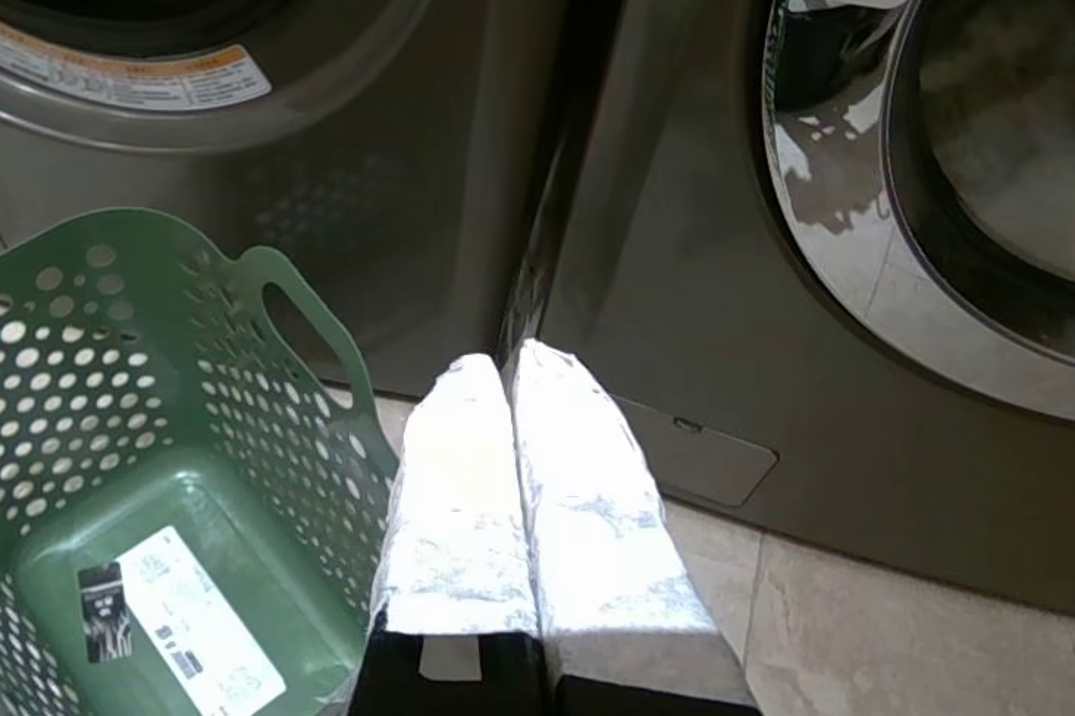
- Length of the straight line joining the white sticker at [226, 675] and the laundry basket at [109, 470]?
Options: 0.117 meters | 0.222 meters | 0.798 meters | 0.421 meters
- 0.222 meters
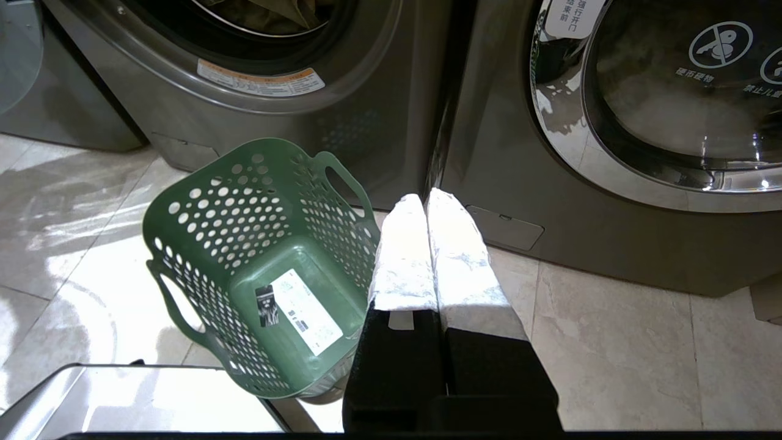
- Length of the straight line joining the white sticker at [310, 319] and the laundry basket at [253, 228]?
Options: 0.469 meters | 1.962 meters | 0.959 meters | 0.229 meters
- 0.229 meters
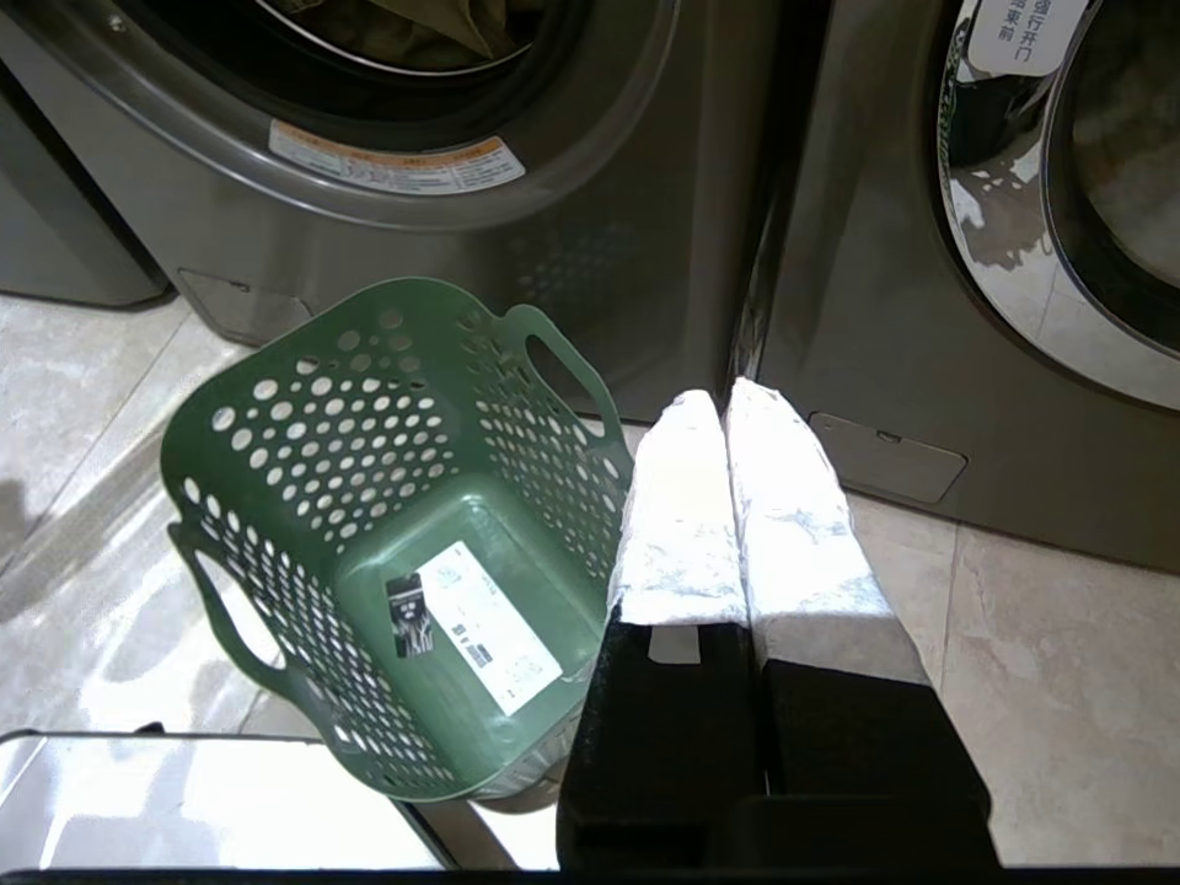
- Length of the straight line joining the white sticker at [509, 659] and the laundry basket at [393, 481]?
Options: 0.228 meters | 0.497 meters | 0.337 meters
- 0.228 meters
